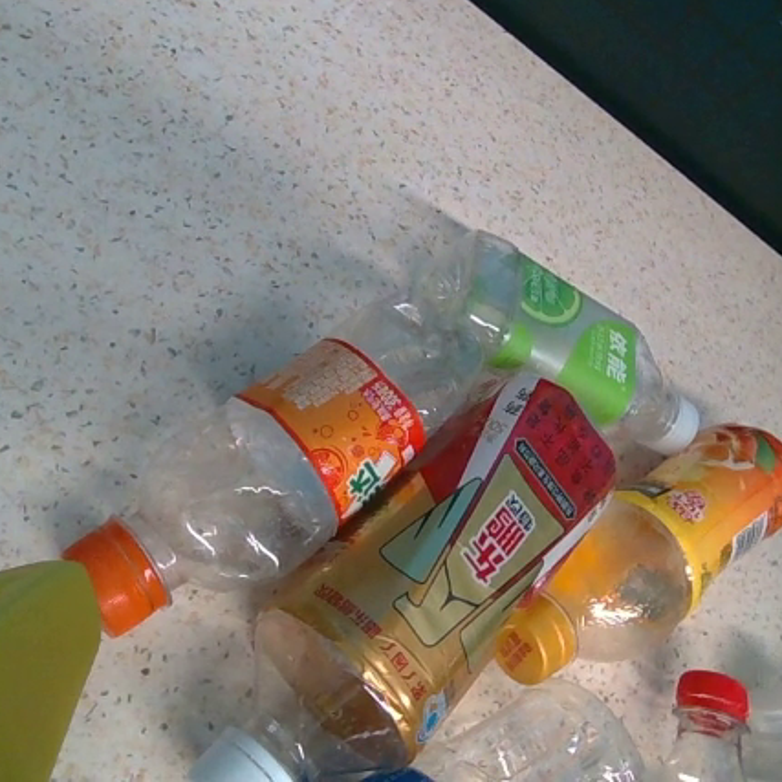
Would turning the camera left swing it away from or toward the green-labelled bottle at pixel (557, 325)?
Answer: away from
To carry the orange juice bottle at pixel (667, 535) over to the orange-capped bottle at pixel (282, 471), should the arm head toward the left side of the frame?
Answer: yes
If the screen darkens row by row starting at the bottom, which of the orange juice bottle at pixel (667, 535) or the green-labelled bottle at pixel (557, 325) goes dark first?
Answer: the orange juice bottle
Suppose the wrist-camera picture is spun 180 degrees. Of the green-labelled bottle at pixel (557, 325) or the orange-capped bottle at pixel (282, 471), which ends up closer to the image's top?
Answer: the orange-capped bottle
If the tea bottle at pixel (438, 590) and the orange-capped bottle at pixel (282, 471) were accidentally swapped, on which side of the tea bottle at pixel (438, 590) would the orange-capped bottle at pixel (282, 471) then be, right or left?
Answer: right
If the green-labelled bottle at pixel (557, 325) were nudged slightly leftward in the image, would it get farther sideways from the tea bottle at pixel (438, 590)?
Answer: no
